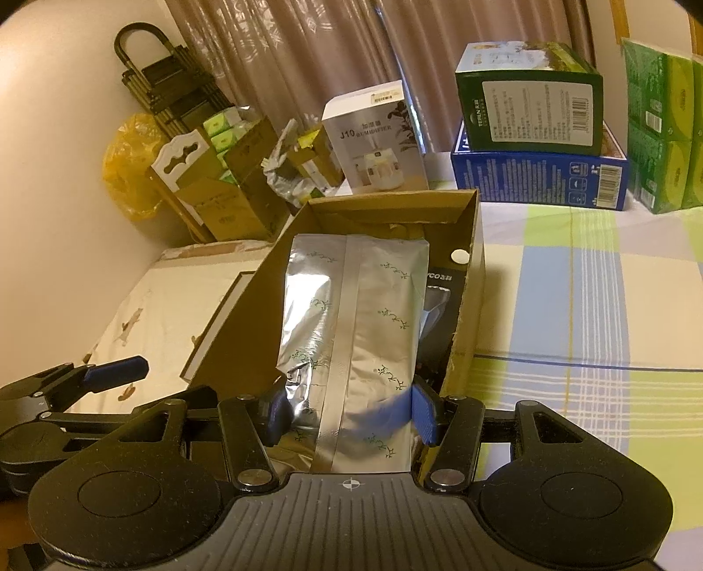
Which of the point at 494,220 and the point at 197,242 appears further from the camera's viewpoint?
the point at 197,242

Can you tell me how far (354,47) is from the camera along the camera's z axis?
111.5cm

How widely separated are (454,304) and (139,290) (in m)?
1.484

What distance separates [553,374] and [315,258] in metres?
0.272

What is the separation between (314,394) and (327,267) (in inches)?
2.24

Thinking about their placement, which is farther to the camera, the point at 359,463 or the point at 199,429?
the point at 359,463

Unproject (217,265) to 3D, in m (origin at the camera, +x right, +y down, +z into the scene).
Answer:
(-0.499, -0.145, 1.154)

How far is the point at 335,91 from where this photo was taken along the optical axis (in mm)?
1311

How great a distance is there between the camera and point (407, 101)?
431 millimetres

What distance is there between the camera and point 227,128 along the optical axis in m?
1.141

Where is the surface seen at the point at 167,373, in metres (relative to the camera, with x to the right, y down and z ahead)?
(-0.568, 0.213, 0.888)

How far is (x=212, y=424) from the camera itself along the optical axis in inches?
3.25

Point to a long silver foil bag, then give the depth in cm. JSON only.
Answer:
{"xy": [356, 325], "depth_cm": 13.5}

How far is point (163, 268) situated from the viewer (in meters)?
1.339

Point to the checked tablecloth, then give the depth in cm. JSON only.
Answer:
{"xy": [593, 308], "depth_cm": 30.1}

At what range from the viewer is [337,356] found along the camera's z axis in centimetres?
13.1

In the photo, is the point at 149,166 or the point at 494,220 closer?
the point at 494,220

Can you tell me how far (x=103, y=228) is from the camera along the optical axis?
1150 mm

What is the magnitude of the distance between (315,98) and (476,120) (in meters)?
1.305
